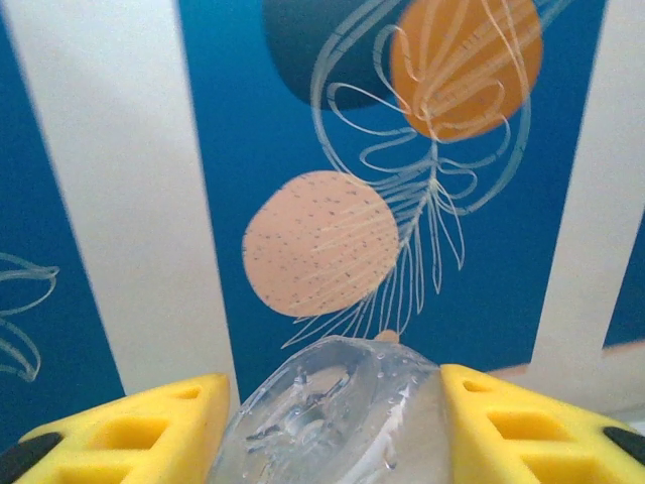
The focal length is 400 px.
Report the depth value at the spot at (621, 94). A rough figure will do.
Depth: 44 cm.
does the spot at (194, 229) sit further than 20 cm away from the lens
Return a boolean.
true
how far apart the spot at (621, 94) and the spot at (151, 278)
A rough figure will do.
About 55 cm, straight-line.
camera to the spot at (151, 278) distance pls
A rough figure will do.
About 40 cm.
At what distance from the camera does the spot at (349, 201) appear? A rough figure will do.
The depth is 42 cm.
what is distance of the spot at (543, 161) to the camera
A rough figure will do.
45 cm.
